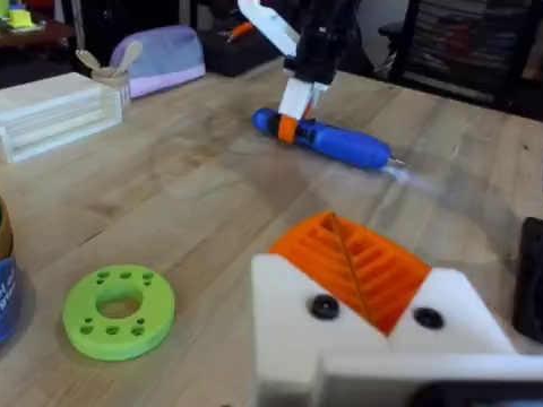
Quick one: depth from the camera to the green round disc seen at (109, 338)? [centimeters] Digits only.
30.7
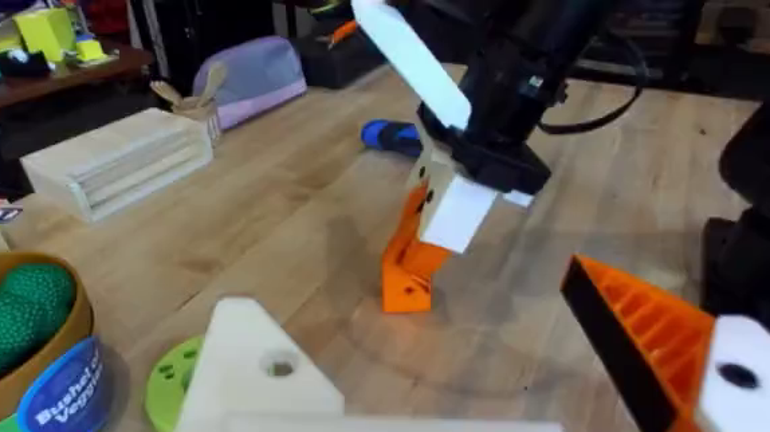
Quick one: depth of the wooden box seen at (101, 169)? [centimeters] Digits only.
55.1
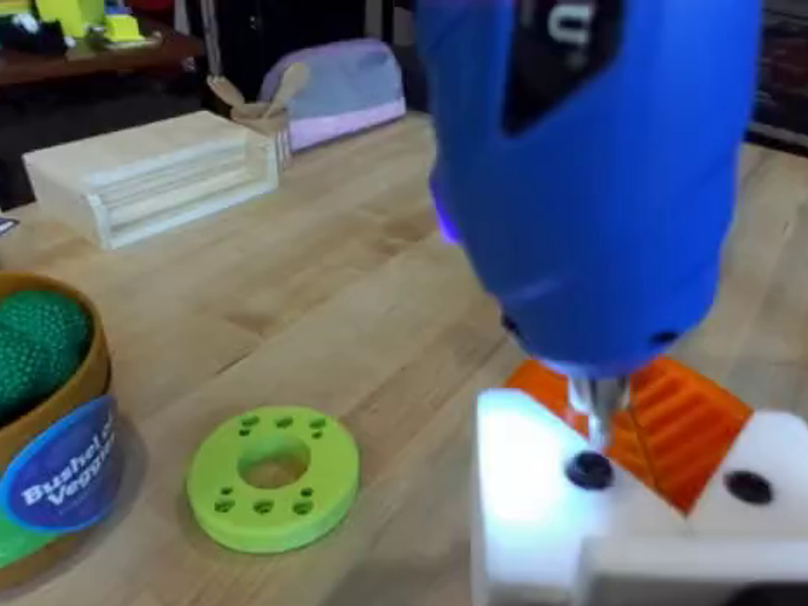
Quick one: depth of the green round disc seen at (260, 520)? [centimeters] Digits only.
30.7
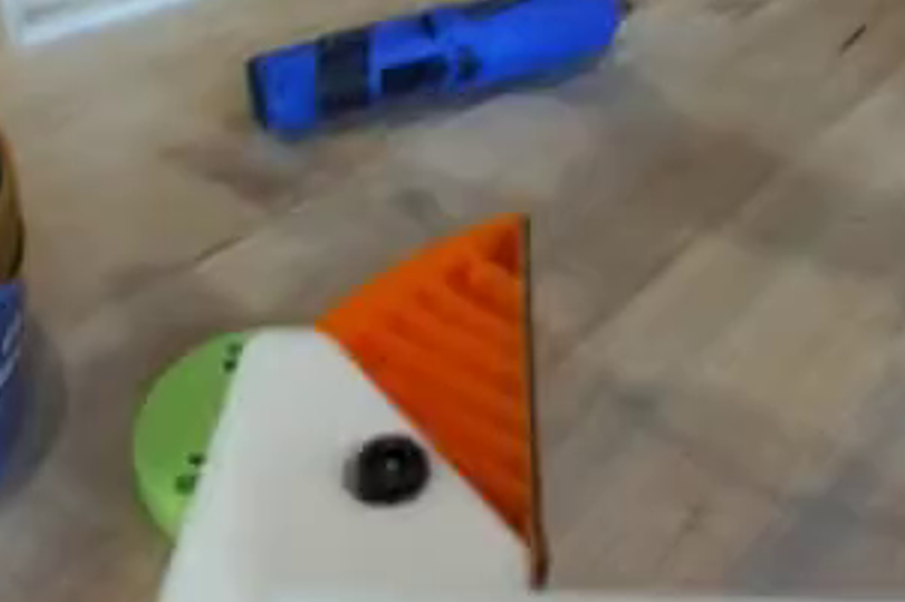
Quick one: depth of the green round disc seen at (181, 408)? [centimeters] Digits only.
34.2
